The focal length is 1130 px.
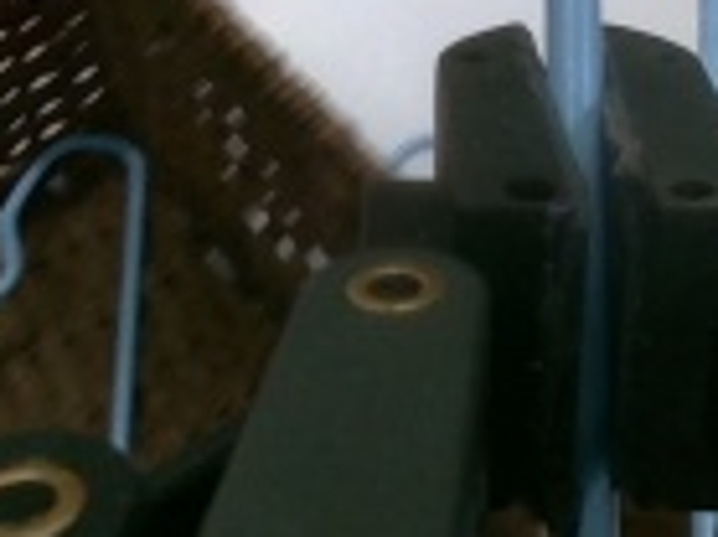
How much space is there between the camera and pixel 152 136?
1.192ft

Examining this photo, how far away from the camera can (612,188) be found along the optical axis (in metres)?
0.095

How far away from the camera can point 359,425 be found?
0.221 feet

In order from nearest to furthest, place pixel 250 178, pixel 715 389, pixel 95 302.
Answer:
pixel 715 389 → pixel 250 178 → pixel 95 302

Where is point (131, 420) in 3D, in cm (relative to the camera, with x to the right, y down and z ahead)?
(-6.4, 4.4, 33.4)

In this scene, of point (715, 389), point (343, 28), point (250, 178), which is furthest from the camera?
point (343, 28)

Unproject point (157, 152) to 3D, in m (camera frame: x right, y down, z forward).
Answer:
(-0.063, -0.037, 0.364)

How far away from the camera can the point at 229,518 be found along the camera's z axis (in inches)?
2.41

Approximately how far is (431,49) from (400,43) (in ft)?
0.039

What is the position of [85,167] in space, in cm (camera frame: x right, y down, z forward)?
(-9.1, -3.4, 38.9)

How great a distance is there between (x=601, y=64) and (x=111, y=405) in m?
0.258

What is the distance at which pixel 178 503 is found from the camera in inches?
2.88

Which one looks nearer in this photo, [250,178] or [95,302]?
[250,178]

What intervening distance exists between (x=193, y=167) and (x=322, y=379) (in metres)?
0.276

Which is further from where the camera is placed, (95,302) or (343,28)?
(343,28)

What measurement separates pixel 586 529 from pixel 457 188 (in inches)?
1.29

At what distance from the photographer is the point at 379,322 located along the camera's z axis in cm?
7.7

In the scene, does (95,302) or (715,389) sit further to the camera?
(95,302)

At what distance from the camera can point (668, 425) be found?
8.7 centimetres

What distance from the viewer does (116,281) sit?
1.193 ft

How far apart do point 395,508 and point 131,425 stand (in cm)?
28.2

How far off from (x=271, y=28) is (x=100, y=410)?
0.553ft

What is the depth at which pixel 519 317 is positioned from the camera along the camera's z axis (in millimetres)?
87
